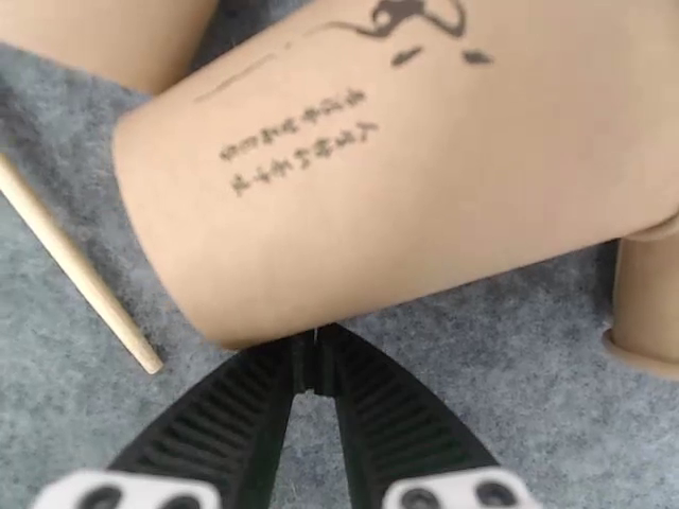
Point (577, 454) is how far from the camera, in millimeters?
Roughly 151 millimeters.
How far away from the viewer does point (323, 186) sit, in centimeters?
Point (323, 186) sits about 8.0 centimeters away.
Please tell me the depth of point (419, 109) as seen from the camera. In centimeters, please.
Maybe 7.5 centimeters.
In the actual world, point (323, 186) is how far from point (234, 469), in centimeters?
About 4.9 centimeters.
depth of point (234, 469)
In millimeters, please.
The depth is 79 millimeters.
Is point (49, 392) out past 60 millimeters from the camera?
Yes.
